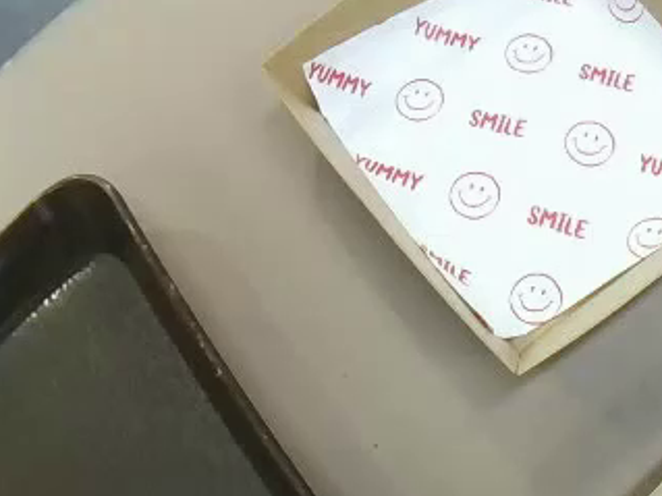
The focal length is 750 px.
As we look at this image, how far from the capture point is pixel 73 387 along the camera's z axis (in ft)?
0.92

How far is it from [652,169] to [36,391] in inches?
9.83

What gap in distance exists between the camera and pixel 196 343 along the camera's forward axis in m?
0.27

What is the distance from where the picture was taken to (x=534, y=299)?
0.25 m

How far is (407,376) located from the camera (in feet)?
0.82

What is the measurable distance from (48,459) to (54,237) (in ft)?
0.28

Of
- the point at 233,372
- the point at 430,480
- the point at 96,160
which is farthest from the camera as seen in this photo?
the point at 96,160

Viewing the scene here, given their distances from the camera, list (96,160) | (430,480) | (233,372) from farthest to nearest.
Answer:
(96,160), (233,372), (430,480)

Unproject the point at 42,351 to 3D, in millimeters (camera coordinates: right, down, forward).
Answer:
(-117, 38, 288)

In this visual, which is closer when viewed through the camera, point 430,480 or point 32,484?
point 430,480

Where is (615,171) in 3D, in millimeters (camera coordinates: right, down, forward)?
(100, -29, 255)

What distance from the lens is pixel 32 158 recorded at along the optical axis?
32.2cm

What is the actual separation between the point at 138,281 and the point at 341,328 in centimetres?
8.2

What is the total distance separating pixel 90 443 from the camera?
271mm

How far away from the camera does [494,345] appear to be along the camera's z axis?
238 millimetres

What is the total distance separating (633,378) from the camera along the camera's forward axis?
0.760 ft

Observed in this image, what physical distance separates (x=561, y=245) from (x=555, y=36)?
0.281ft

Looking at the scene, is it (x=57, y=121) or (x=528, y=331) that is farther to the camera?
(x=57, y=121)

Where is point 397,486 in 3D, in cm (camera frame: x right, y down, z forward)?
(2.1, 7.9, 24.1)

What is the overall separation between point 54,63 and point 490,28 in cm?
19.9

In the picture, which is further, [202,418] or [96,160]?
[96,160]

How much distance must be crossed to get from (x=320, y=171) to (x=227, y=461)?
4.38 inches

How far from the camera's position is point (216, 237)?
28.5cm
